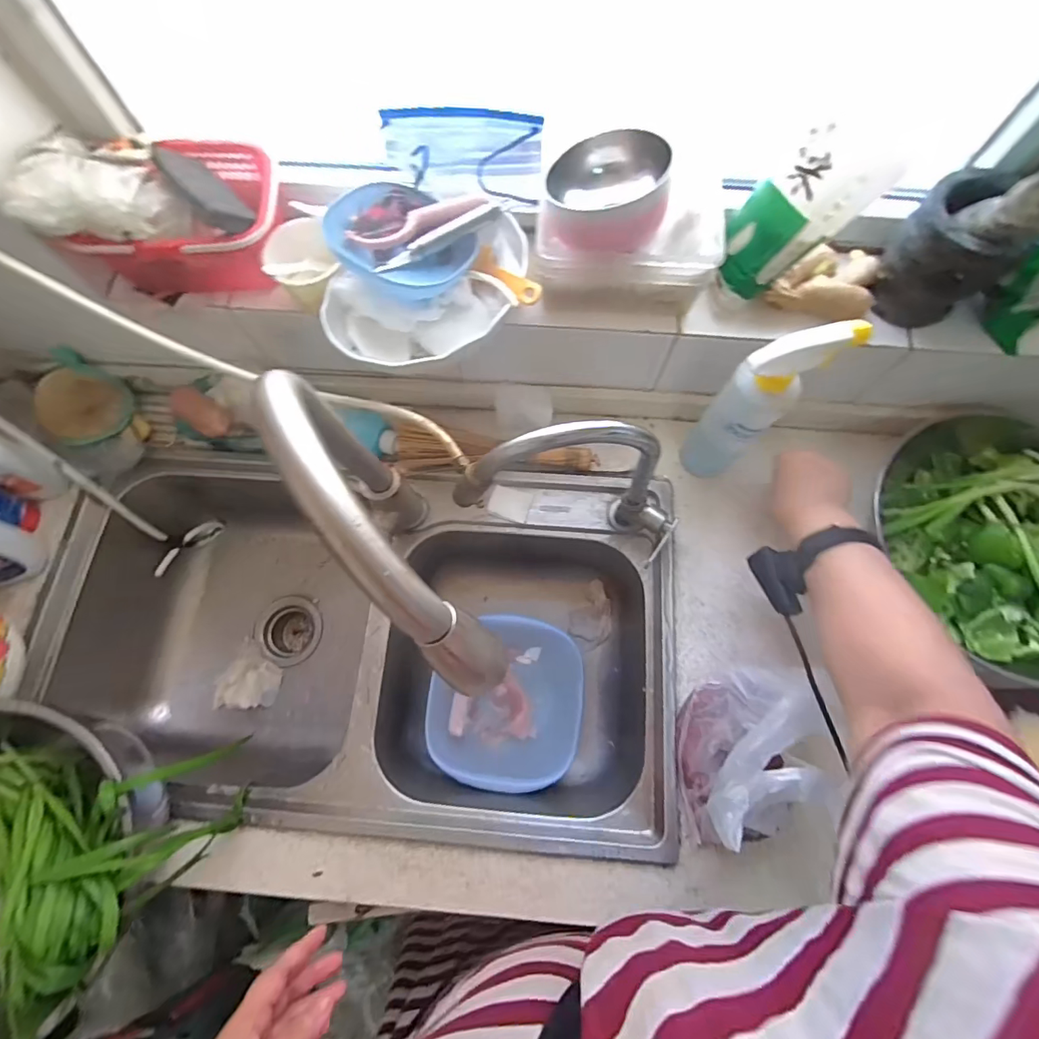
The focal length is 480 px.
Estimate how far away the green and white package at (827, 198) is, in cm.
45.6
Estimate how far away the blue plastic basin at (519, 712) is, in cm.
66.6
